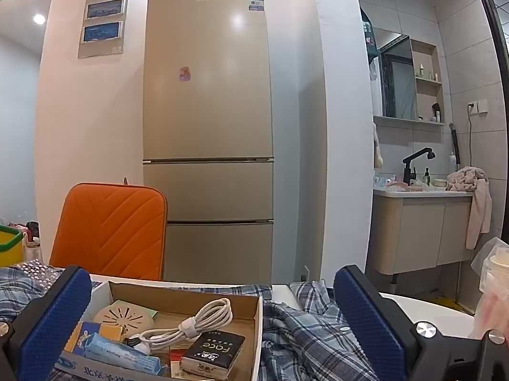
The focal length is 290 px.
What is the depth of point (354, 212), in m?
1.207
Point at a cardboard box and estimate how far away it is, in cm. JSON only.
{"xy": [175, 304], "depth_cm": 40.6}
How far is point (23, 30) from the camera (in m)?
2.320
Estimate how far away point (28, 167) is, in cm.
307.2
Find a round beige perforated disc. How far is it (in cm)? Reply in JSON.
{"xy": [136, 321], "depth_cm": 34.4}
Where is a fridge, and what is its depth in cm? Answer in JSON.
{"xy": [207, 92], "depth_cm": 112.4}
